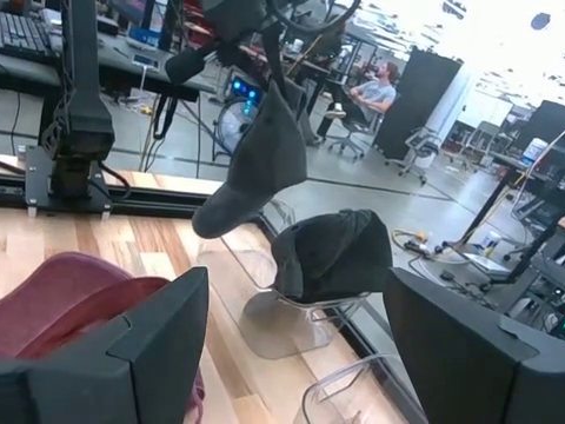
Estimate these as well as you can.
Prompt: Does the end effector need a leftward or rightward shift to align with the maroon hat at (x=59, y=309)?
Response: Pretty sure it's left.

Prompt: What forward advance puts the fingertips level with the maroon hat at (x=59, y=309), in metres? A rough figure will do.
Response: Estimated 0.26 metres.

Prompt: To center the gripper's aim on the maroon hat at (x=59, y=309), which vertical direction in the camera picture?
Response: Down, in the camera frame.

